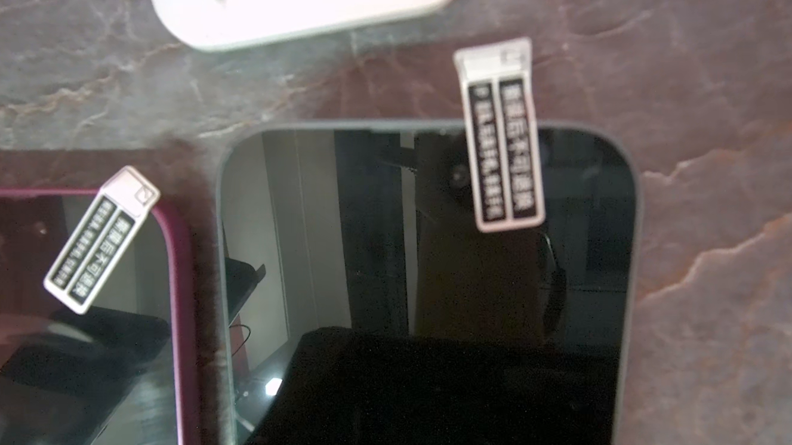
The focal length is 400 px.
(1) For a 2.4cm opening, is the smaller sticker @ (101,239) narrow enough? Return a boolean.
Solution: True
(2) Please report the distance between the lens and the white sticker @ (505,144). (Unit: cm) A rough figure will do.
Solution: 8
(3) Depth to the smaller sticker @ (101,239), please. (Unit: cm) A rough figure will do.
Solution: 8
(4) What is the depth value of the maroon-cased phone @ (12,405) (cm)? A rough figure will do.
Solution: 9
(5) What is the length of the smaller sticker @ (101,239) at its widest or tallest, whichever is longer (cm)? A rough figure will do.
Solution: 3
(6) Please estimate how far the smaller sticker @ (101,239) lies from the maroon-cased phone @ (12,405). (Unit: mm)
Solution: 41
